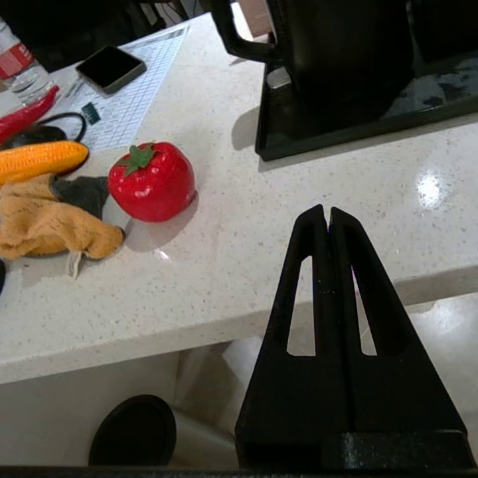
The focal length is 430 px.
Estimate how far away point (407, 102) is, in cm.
42.5
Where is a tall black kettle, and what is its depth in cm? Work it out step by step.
Location: (340, 47)
Opposite edges: (228, 51), (412, 51)
Size in the image = 412 - 228 = 184 px
Real size ≈ 19.4 cm
Depth = focal length × real size / size in the image = 430 × 19.4 / 184 = 45.3 cm
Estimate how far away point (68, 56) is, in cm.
90.4
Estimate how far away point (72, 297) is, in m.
0.424
